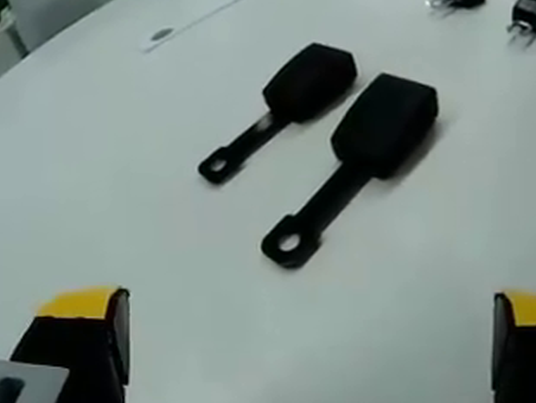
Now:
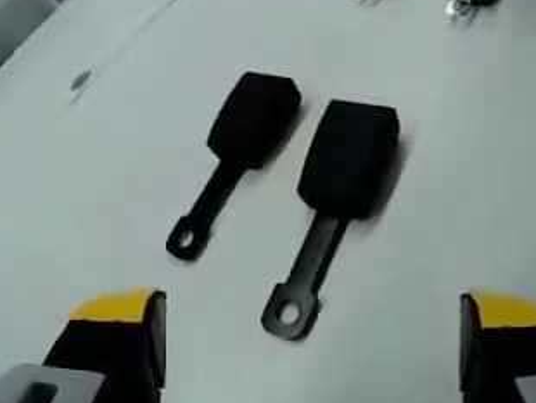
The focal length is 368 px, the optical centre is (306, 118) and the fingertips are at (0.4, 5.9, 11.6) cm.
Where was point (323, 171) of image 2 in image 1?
[358, 130]
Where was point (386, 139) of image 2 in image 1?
[423, 115]
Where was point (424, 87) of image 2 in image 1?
[472, 87]
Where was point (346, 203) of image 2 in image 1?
[372, 160]
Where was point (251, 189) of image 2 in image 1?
[290, 138]
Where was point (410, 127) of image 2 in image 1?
[450, 113]
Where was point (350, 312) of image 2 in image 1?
[353, 253]
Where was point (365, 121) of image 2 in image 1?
[407, 95]
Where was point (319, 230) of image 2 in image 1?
[340, 179]
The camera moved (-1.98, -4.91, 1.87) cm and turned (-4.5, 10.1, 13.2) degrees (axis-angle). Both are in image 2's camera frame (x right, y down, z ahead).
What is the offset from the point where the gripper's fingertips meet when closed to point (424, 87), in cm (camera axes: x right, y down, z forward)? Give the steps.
In image 1: (472, 87)
Lens distortion: too large to triangulate
Estimated depth ≈ 27.5 cm
Right of the camera ≈ 9.2 cm
Down from the camera ≈ -2.4 cm
Offset = (right, down, depth) − fingertips = (9.2, -2.4, 27.5) − (0.4, 5.9, 11.6) = (8.8, -8.3, 15.9) cm
Between the fingers? no
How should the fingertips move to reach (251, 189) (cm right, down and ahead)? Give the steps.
In image 1: (290, 138)
Lens distortion: small
Corrected for the turn = (290, 138) rotated by (4.5, -10.1, -13.2) degrees = (226, 120)
Shift in y = 120 − 189 = -69 px
Pixels from centre = 120 − 118 = 2 px
Depth = (focal length × move down − pixels from centre × move ahead) / shift = (368 × (-4.91) − 2 × 1.87) / (-69) = (-1806.88 − 3.74) / (-69) = -1810.62 / (-69) = 26.2 cm
Right of the camera ≈ -4.0 cm
Down from the camera ≈ 5.2 cm
Offset = (right, down, depth) − fingertips = (-4.0, 5.2, 26.2) − (0.4, 5.9, 11.6) = (-4.4, -0.7, 14.6) cm
Between the fingers? no
